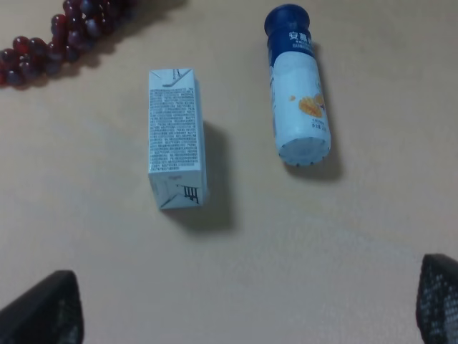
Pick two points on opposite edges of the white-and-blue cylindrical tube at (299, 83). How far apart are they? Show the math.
True size ~ 4.8 cm
Edge pixels: (270, 89), (320, 80)
Size in pixels = sqrt((320 - 270)**2 + (89 - 80)**2) = 51 px
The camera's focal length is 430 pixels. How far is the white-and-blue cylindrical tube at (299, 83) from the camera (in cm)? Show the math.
Depth = focal length * true size / size in pixels = 430 * 4.8 / 51 = 40.5 cm
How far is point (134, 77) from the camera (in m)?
0.47
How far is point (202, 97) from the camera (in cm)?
46.5
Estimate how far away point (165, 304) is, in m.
0.35
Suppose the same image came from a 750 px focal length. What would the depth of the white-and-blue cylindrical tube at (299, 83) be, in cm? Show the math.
Depth = focal length * true size / size in pixels = 750 * 4.8 / 51 = 70.6 cm
